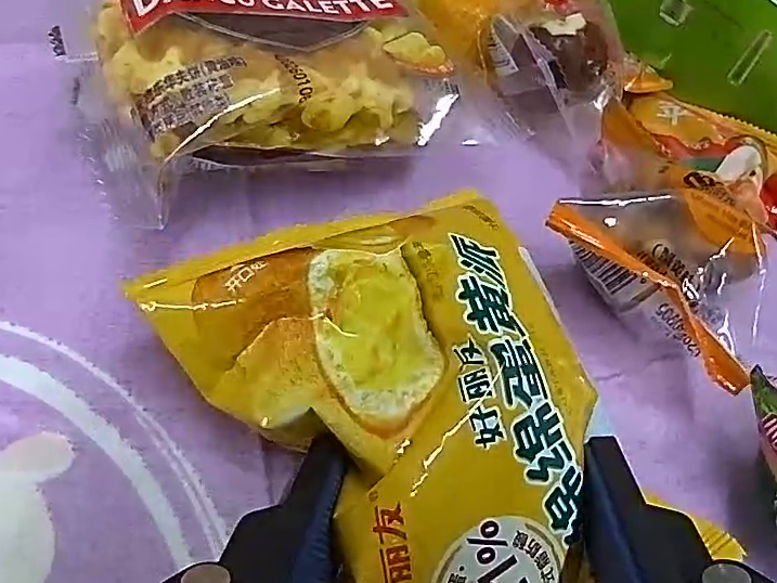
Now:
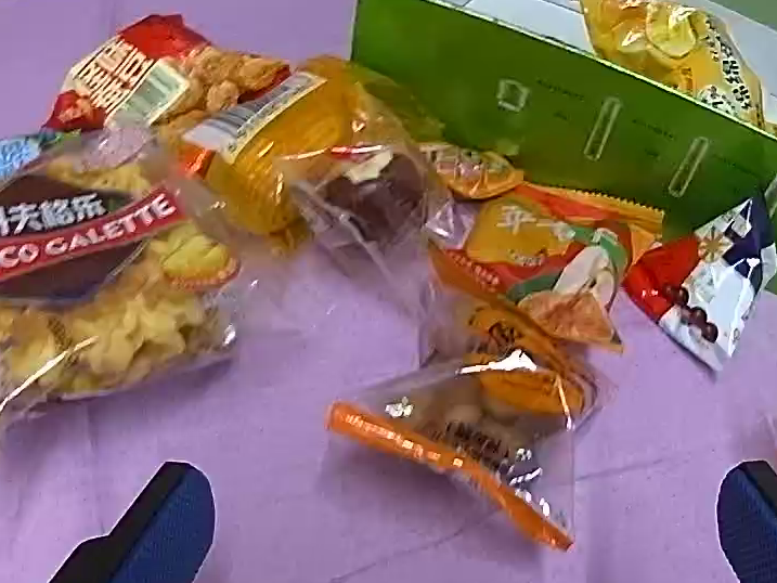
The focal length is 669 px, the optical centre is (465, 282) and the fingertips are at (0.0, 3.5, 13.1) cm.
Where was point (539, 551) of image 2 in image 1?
[699, 399]
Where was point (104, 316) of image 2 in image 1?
[324, 72]
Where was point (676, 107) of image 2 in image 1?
out of view
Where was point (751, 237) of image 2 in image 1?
out of view
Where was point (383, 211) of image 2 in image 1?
[577, 66]
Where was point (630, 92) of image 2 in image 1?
out of view
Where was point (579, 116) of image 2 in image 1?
[732, 41]
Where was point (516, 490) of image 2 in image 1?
[705, 325]
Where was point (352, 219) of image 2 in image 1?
[551, 63]
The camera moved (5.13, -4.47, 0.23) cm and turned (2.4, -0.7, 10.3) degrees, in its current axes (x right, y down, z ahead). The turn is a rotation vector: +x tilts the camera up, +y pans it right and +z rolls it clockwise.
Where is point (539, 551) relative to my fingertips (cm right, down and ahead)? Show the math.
Same point in image 1: (699, 399)
Lens distortion: noticeable, but triangulation still works here
Corrected for the turn = (699, 399) rotated by (-2.4, 0.7, -10.3) degrees = (730, 383)
Disparity in x = 730 − 539 = 191 px
Pixels from centre = 730 − 465 = 265 px
Depth = (focal length × move right − pixels from centre × move ahead) ÷ disparity = (669 × 5.13 − 265 × 0.23) ÷ 191 = (3431.97 − 60.95) ÷ 191 = 3371.02 ÷ 191 = 17.6 cm
Right of the camera ≈ 2.1 cm
Down from the camera ≈ 7.5 cm
From the fingertips = (right, down, depth) − fingertips = (2.1, 7.5, 17.6) − (0.0, 3.5, 13.1) = (2.1, 4.0, 4.5) cm
Between the fingers? no
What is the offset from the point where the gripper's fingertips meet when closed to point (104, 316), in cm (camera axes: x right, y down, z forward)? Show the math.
Same point in image 1: (324, 72)
Lens distortion: too large to triangulate
Estimated depth ≈ 14.7 cm
Right of the camera ≈ -8.9 cm
Down from the camera ≈ 0.9 cm
From the fingertips = (right, down, depth) − fingertips = (-8.9, 0.9, 14.7) − (0.0, 3.5, 13.1) = (-8.9, -2.6, 1.6) cm
Between the fingers? no
